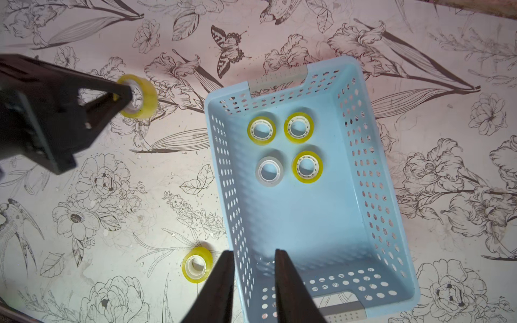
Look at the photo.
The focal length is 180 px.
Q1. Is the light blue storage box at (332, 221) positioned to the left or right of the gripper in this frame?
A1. To center on the light blue storage box, the arm must translate right.

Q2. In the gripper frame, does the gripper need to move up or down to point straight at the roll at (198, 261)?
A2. To aim directly at the roll at (198, 261), the end effector must shift, in its own frame, down.

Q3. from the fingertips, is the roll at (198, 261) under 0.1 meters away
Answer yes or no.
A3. No.

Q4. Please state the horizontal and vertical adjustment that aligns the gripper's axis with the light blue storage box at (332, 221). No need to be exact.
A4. To line the gripper up with the light blue storage box at (332, 221) in its own frame, it should move 0.13 meters to the right and 0.13 meters down.

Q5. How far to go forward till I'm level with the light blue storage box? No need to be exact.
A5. Ignoring sideways offset, the light blue storage box is ahead of the fingertips along the approach axis by 0.16 meters.

